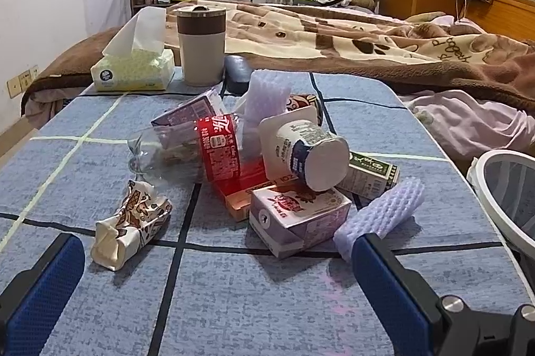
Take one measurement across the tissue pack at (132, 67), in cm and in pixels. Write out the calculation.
Actual size: about 6.9 cm
Edge pixels: (132, 50), (133, 90)
Size in the image = sqrt((133 - 132)^2 + (90 - 50)^2) = 40 px
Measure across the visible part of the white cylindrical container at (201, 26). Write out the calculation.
Actual size: about 7.7 cm
Edge pixels: (179, 48), (224, 43)
Size in the image = sqrt((224 - 179)^2 + (48 - 43)^2) = 45 px
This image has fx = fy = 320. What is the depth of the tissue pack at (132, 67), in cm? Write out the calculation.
Depth = focal length * actual size / size in the image = 320 * 6.9 / 40 = 55.2 cm
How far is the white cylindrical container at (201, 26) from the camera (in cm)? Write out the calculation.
Depth = focal length * actual size / size in the image = 320 * 7.7 / 45 = 54.8 cm
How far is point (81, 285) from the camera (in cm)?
21.3
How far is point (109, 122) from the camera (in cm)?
44.1
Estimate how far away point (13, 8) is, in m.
1.226
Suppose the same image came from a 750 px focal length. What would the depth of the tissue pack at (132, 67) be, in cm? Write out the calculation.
Depth = focal length * actual size / size in the image = 750 * 6.9 / 40 = 129.4 cm
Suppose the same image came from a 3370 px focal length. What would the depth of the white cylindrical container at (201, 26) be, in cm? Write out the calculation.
Depth = focal length * actual size / size in the image = 3370 * 7.7 / 45 = 576.6 cm
